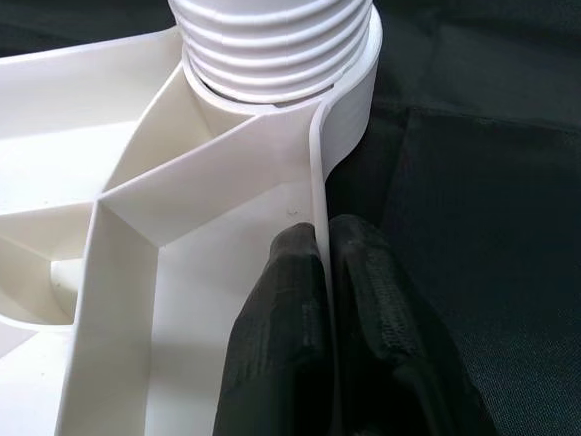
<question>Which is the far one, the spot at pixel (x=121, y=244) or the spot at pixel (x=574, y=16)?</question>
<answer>spot at pixel (x=574, y=16)</answer>
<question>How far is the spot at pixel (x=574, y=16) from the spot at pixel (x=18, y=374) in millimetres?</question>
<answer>244</answer>
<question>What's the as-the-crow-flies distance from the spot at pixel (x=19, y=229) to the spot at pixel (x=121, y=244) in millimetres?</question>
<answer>40</answer>
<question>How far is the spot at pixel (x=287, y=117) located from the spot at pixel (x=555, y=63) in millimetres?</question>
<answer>110</answer>
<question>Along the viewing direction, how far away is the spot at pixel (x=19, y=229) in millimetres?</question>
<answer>130</answer>
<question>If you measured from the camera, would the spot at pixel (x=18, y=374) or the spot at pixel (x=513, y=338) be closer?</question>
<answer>spot at pixel (x=513, y=338)</answer>
